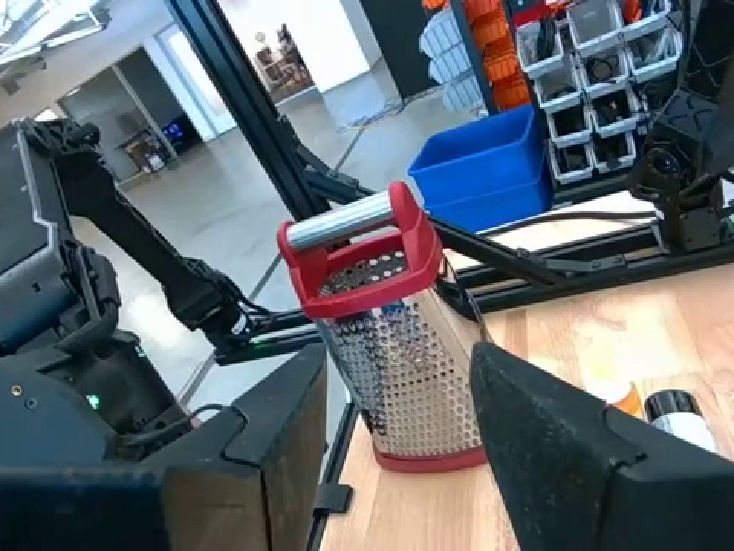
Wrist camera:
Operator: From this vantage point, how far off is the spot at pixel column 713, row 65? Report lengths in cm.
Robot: 37.4 centimetres
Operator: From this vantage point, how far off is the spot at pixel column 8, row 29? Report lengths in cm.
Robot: 443.8 centimetres
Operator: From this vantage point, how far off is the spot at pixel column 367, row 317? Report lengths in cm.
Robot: 37.4 centimetres
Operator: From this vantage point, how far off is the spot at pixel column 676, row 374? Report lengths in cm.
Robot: 41.4 centimetres
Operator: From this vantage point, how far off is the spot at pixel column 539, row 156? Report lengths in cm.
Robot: 205.4 centimetres
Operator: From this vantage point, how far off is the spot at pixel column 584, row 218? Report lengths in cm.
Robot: 63.7 centimetres
